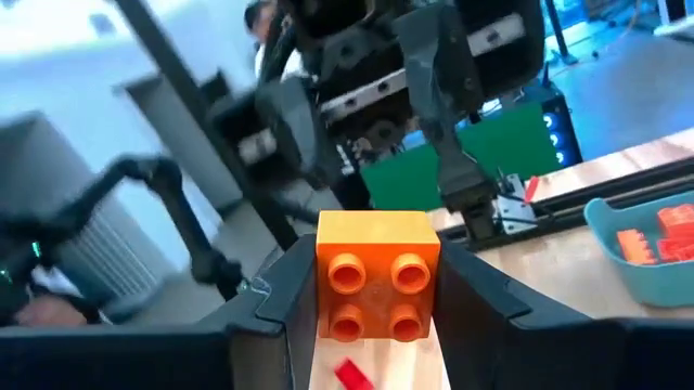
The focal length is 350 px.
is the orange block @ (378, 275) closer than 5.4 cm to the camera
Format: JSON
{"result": false}

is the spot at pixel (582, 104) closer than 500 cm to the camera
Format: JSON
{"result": true}

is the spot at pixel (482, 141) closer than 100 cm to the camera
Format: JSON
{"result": false}

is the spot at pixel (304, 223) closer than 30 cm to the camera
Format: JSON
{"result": false}

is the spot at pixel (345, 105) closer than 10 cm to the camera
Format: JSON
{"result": false}

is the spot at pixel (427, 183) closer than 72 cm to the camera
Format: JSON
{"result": false}

